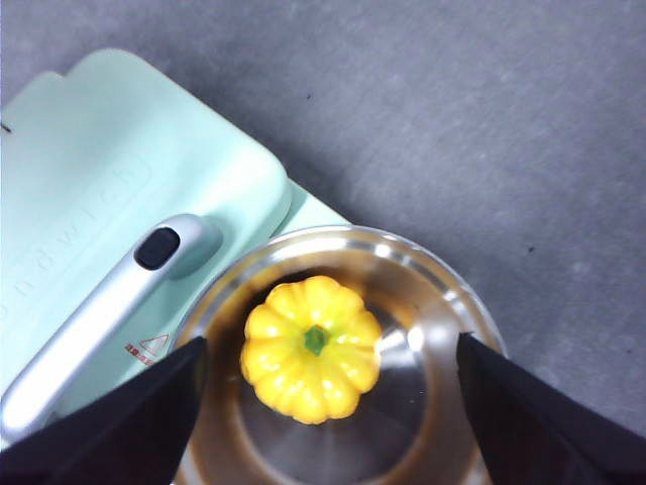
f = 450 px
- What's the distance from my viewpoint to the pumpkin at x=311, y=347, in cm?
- around 23.8 cm
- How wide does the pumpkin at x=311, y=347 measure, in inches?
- around 2.9 in
